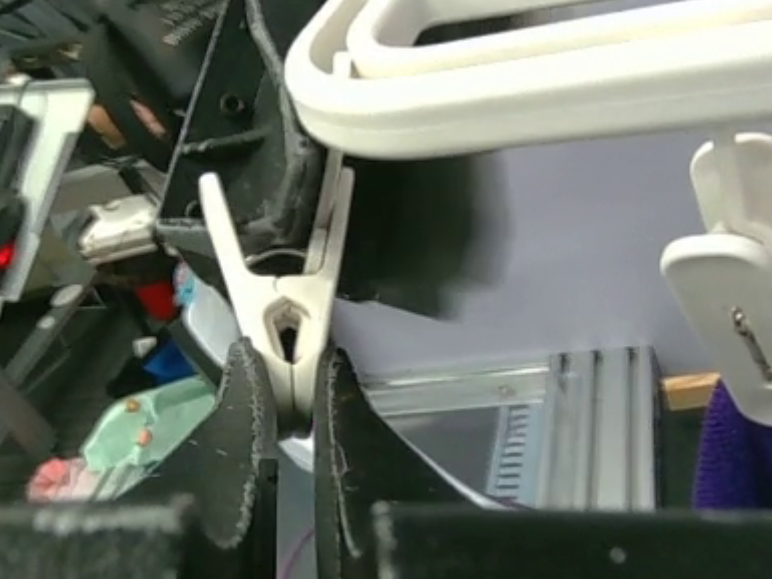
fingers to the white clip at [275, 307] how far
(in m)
0.014
